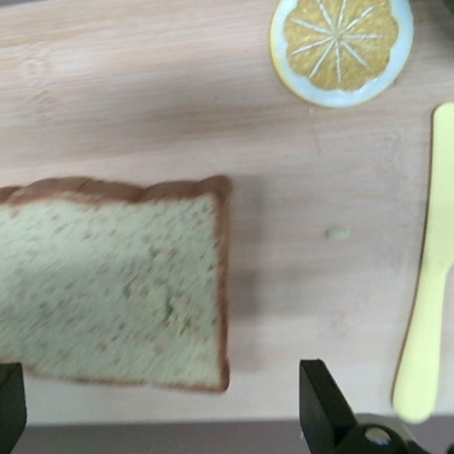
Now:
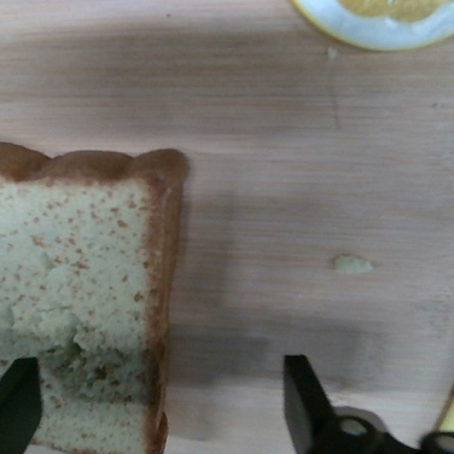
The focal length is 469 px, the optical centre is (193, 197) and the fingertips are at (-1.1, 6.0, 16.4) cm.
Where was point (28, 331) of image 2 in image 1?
[138, 301]
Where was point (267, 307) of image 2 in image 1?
[288, 268]
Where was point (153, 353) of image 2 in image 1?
[221, 304]
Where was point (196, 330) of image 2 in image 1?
[243, 288]
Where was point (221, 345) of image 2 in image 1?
[260, 298]
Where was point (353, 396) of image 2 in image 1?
[350, 323]
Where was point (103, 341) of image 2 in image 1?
[188, 300]
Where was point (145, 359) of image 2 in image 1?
[216, 309]
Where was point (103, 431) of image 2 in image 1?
[190, 366]
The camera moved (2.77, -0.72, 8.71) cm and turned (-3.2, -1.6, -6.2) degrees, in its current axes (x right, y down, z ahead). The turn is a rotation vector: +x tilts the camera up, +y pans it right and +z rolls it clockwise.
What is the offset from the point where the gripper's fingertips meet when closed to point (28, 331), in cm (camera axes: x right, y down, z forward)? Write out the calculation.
Match in image 1: (138, 301)
Lens distortion: small
Corrected for the turn = (138, 301) rotated by (3.2, 1.6, 6.2) degrees = (142, 268)
Disparity in x = 142 - 28 = 114 px
Pixels from centre = 142 - 193 = -51 px
Depth = (focal length * move right - pixels from centre * move ahead) / disparity = (469 * 2.77 - (-51) * 8.71) / 114 = (1299.13 - (-444.21)) / 114 = 1743.34 / 114 = 15.3 cm
Right of the camera = (x - centre x) * depth / focal length = (28 - 193) * 15.3 / 469 = -5.4 cm
Down from the camera = (y - centre y) * depth / focal length = (331 - 197) * 15.3 / 469 = 4.4 cm
Offset = (right, down, depth) - fingertips = (-5.4, 4.4, 15.3) - (-1.1, 6.0, 16.4) = (-4.3, -1.6, -1.1) cm
Between the fingers? maybe
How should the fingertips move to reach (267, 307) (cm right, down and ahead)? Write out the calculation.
Match in image 1: (288, 268)
Lens distortion: small
Corrected for the turn = (288, 268) rotated by (3.2, 1.6, 6.2) degrees = (294, 252)
Disparity in y = 252 - 307 = -55 px
Pixels from centre = 252 - 197 = 55 px
Depth = (focal length * move down - pixels from centre * move ahead) / disparity = (469 * (-0.72) - 55 * 8.71) / (-55) = (-337.68 - 479.05) / (-55) = -816.73 / (-55) = 14.8 cm
Right of the camera = (x - centre x) * depth / focal length = (267 - 193) * 14.8 / 469 = 2.3 cm
Down from the camera = (y - centre y) * depth / focal length = (307 - 197) * 14.8 / 469 = 3.5 cm
Offset = (right, down, depth) - fingertips = (2.3, 3.5, 14.8) - (-1.1, 6.0, 16.4) = (3.4, -2.5, -1.6) cm
Between the fingers? no
